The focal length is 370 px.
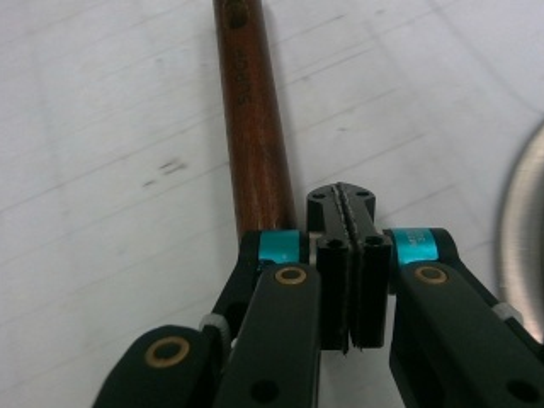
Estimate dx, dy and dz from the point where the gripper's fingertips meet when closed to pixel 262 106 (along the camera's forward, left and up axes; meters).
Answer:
(0.004, 0.020, 0.037)

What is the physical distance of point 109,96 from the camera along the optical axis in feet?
0.47

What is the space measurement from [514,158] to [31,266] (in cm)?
15.4

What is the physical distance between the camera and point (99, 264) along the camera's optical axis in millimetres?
119

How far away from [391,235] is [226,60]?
0.08 metres

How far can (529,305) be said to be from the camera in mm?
90

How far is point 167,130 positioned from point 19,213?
0.187 ft

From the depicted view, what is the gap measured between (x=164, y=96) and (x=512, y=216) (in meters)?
0.12

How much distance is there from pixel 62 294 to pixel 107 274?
1.5 centimetres

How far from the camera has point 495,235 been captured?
9.9cm

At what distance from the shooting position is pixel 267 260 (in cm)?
7.9

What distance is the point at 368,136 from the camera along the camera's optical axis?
116mm

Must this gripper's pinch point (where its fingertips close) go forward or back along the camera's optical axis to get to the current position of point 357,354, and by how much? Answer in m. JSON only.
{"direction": "back", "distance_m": 0.018}

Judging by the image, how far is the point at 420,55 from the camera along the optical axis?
12.3cm

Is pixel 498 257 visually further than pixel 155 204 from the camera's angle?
No

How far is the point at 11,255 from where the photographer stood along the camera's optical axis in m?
0.13

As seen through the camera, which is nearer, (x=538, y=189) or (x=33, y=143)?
(x=538, y=189)

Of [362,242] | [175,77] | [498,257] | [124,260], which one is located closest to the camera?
[362,242]

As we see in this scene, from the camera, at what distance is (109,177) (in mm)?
130

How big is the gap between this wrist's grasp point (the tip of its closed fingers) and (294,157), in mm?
25

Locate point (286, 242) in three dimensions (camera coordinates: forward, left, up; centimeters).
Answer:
(8.2, -0.3, -0.8)

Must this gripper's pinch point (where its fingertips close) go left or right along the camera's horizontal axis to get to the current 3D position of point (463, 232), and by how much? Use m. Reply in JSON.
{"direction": "right", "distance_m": 0.037}

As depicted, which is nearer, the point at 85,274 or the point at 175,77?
the point at 85,274

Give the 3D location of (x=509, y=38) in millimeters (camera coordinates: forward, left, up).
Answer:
(119, -81, 56)

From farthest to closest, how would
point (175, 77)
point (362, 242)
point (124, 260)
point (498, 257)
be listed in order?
point (175, 77) → point (124, 260) → point (498, 257) → point (362, 242)

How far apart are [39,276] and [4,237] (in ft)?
0.07

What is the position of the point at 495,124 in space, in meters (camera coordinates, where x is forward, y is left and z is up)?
(0.110, -0.070, 0.025)
